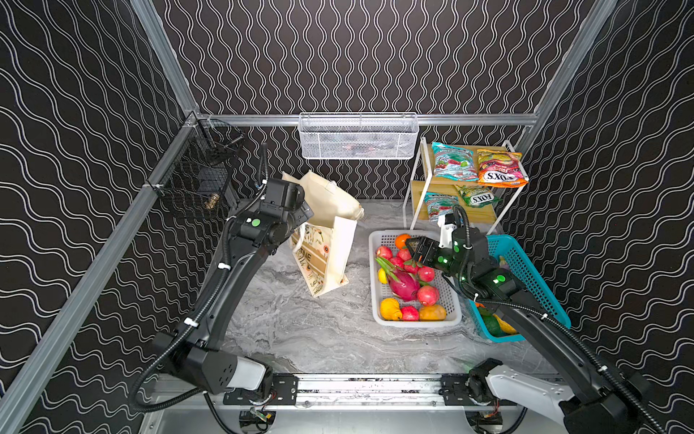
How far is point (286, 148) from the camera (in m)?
1.074
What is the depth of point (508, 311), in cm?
49.9
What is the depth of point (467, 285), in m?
0.558
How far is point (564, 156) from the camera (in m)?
0.837
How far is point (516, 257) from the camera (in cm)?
94.7
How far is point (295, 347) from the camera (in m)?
0.842
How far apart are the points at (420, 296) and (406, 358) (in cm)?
19.2
